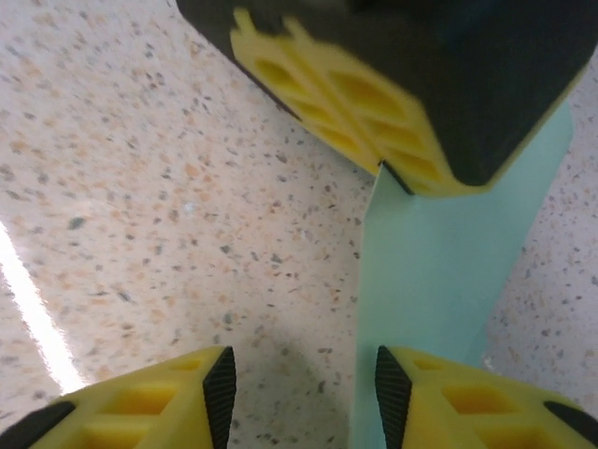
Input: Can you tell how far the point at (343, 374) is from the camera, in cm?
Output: About 12.5 cm.
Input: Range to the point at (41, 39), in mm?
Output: About 129 mm.
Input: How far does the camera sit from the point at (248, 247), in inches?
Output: About 5.0 in.
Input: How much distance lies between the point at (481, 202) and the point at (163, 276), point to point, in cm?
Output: About 12.1 cm.
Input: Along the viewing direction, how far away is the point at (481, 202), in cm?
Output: About 14.2 cm.
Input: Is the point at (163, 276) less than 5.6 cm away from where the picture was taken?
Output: No.
